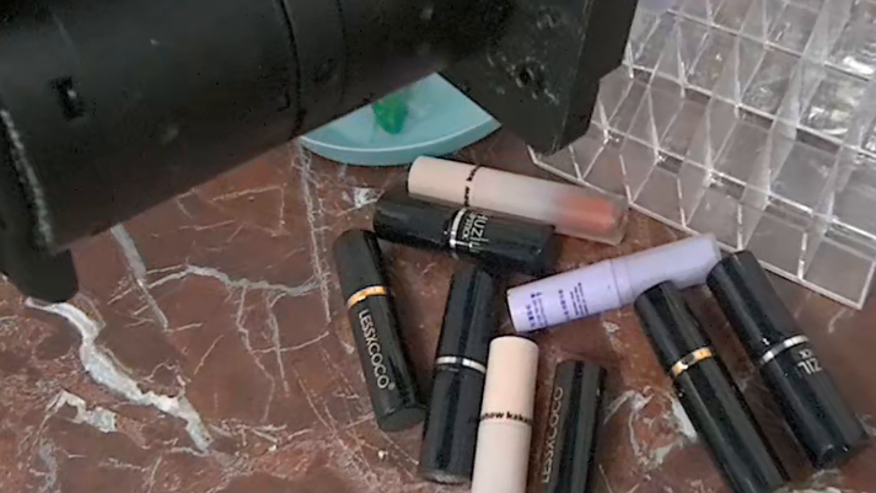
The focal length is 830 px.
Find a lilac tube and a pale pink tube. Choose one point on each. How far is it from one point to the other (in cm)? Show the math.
Lilac tube: at (595, 289), depth ≈ 31.2 cm
Pale pink tube: at (504, 438), depth ≈ 29.2 cm
Difference across the image ≈ 5.8 cm
Depth difference = 31.2 − 29.2 = 2.0 cm
Straight-line distance = √(difference across the image² + depth difference²) = √(5.8² + 2.0²) = 6.1 cm
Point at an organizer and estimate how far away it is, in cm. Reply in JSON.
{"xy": [774, 100], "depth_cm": 32.5}
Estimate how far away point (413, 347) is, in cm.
33.3
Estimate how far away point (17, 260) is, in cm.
14.1
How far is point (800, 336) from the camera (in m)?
0.28
